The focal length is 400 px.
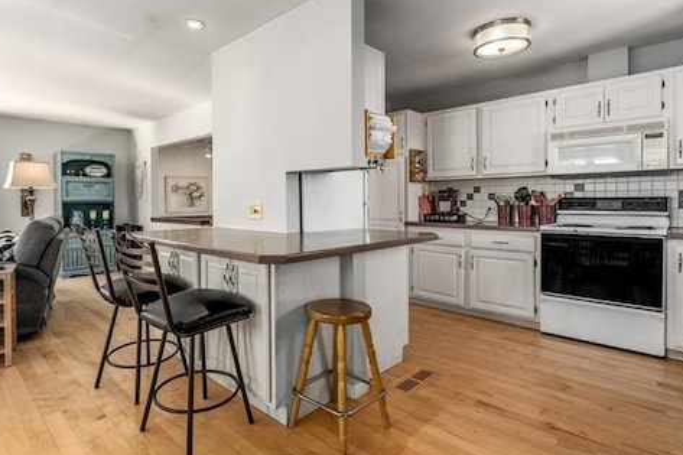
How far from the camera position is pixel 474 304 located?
3916 mm

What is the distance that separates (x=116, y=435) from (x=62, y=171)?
5081 mm

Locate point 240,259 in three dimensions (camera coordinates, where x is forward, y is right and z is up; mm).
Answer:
(1688, -441, -131)

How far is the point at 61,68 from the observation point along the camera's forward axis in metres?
3.30

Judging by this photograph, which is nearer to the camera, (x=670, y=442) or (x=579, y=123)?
(x=670, y=442)

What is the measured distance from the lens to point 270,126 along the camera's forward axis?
2626mm

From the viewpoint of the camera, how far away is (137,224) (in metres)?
6.26

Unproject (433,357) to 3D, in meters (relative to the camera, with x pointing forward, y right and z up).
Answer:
(2.97, 0.63, -0.90)

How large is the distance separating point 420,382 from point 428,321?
4.10ft

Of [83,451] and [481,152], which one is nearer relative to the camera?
[83,451]

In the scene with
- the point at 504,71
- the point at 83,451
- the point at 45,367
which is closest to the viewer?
the point at 83,451

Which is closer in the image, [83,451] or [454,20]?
[83,451]

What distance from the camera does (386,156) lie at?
252 cm

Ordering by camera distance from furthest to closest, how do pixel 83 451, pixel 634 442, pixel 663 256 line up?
pixel 663 256 > pixel 634 442 > pixel 83 451

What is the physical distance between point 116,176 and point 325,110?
17.6 ft

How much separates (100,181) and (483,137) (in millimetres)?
5439

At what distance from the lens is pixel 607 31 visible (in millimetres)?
3041

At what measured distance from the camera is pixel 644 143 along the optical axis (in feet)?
10.6

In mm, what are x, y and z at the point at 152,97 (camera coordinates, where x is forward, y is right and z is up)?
(4398, -2240, 1539)

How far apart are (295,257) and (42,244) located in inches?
105

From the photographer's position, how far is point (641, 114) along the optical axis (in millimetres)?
3232

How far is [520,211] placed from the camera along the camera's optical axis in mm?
4044

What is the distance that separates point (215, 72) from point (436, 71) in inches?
82.6
